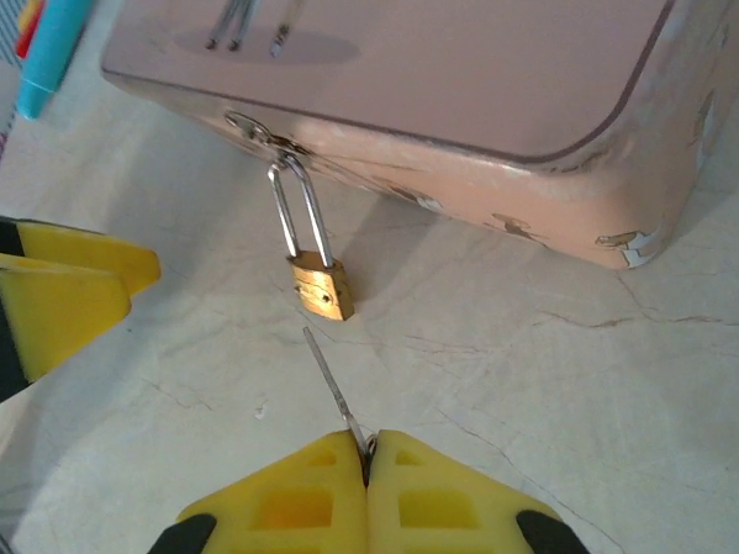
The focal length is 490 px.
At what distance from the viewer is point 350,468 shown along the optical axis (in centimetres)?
7.6

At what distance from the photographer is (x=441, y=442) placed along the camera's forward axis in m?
0.18

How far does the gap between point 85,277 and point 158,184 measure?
20.5 cm

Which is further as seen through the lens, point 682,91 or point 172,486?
point 172,486

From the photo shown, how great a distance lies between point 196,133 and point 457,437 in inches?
10.30

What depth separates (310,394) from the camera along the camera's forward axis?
221 mm

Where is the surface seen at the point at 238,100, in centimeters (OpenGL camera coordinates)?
(-4.2, 5.7, -15.6)

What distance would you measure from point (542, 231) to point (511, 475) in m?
0.08

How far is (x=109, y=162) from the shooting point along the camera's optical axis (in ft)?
1.28

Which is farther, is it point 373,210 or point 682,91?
point 373,210

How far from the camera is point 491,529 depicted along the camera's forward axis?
0.199 ft

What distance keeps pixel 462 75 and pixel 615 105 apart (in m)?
0.03

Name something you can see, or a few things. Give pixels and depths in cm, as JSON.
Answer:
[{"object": "key", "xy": [331, 378], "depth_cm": 21.3}, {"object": "padlock", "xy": [318, 289], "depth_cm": 20.9}]

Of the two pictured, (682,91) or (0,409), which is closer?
(682,91)

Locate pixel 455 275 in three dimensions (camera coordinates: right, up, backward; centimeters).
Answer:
(3.4, 0.0, -19.4)

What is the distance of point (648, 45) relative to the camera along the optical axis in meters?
0.09

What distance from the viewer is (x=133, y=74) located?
0.20 meters

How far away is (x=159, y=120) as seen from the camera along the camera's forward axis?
14.14 inches
